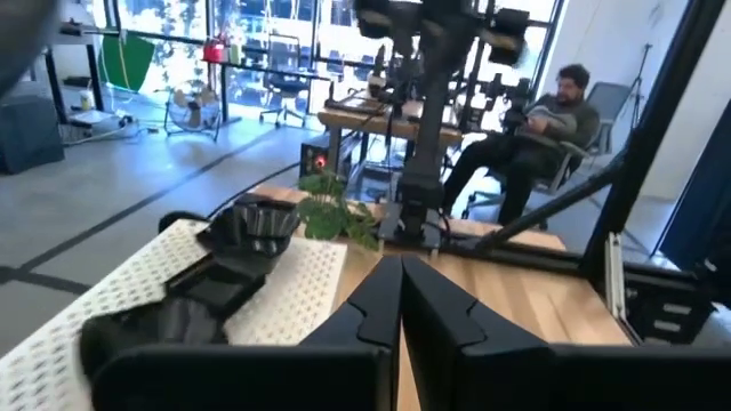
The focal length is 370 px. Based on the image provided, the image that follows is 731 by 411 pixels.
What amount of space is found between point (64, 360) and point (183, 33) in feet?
15.85

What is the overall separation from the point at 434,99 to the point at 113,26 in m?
4.54

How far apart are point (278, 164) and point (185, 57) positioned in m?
1.89

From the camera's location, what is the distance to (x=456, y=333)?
6.2cm

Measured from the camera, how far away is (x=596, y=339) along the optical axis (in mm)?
564

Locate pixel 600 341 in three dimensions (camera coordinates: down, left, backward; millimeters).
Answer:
(203, -356, -562)

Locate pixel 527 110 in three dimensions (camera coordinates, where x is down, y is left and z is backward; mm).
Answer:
(-752, -1205, -2788)

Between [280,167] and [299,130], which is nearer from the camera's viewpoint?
[280,167]

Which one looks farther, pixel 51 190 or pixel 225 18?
pixel 225 18

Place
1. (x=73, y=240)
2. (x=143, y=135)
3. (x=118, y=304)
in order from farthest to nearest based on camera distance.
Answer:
(x=143, y=135) → (x=73, y=240) → (x=118, y=304)

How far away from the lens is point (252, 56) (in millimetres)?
4309

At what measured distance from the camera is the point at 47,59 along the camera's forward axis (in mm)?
3289

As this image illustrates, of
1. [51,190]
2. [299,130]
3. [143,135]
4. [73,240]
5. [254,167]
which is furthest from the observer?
[299,130]

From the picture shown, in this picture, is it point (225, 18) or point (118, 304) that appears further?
point (225, 18)

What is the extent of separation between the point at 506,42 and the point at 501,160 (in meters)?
2.46

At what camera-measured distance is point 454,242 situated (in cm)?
75.7

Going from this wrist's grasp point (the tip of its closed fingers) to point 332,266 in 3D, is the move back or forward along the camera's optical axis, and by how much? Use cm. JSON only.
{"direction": "forward", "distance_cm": 30.7}

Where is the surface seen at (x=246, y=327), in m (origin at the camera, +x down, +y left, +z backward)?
(0.101, 0.104, -0.316)

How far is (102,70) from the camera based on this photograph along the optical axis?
3846 mm

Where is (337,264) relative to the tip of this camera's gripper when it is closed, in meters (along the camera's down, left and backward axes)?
(0.043, 0.044, -0.311)

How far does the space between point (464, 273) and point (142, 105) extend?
472.7cm

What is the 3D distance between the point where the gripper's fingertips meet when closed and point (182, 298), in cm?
25.5

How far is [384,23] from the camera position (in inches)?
16.46

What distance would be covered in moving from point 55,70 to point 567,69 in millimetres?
4407

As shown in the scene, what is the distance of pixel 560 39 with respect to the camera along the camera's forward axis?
350.1cm

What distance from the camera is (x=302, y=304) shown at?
13.83 inches

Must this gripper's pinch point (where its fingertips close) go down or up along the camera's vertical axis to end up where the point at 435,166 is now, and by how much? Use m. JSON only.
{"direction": "up", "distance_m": 0.100}
